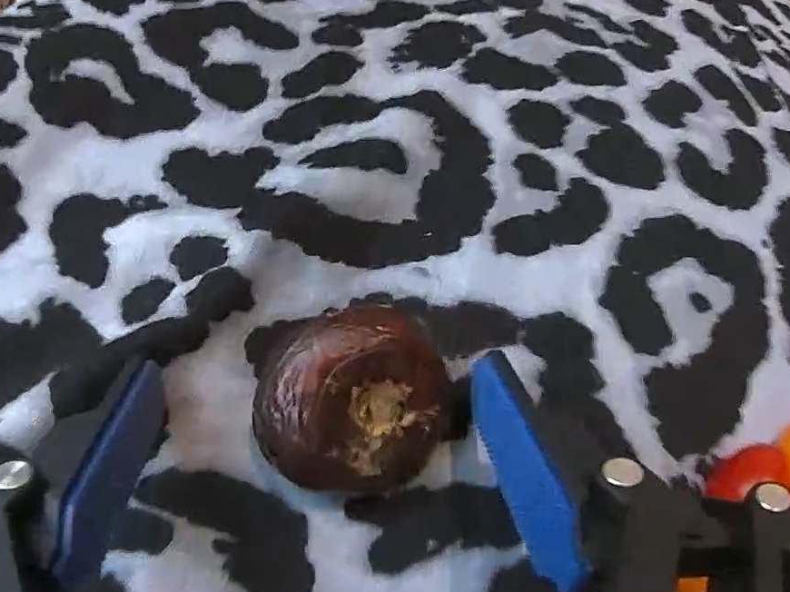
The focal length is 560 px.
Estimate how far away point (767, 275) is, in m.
0.149
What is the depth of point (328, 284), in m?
0.142
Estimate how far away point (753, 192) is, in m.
0.168
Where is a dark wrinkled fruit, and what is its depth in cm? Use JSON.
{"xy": [350, 405], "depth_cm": 10.5}
